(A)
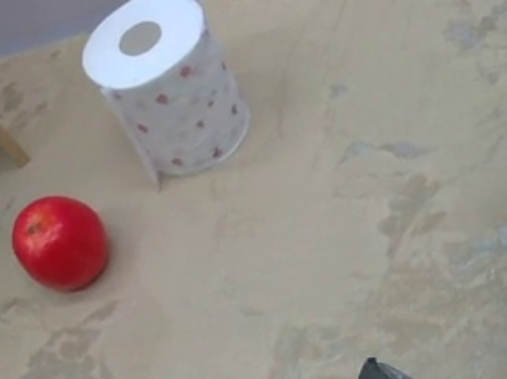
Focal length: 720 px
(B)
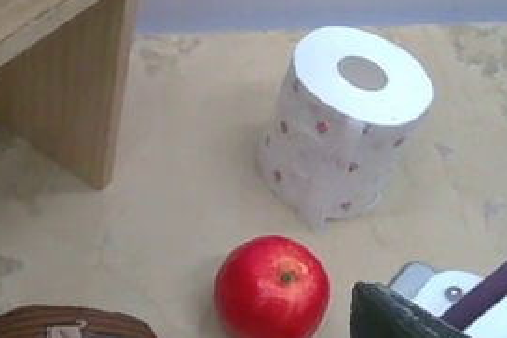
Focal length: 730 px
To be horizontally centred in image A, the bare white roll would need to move right.
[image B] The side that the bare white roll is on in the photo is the right.
